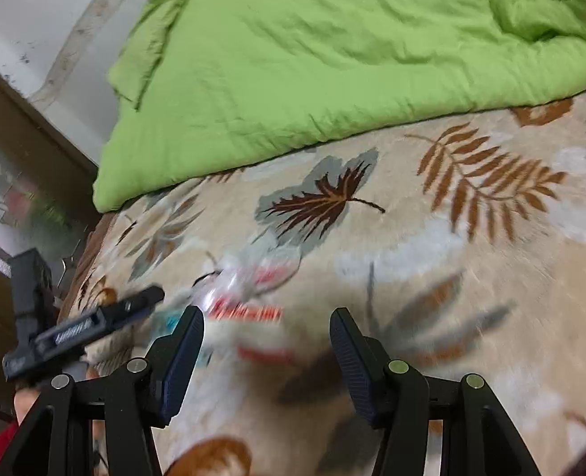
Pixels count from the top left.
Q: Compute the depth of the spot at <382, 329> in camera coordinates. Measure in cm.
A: 17.8
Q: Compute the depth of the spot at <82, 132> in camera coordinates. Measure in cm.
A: 82.6
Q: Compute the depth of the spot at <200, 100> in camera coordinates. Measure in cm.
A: 37.1
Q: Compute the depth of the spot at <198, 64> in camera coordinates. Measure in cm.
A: 35.6
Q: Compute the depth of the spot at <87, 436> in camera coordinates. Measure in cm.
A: 4.8
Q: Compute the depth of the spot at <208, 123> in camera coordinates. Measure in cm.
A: 37.7
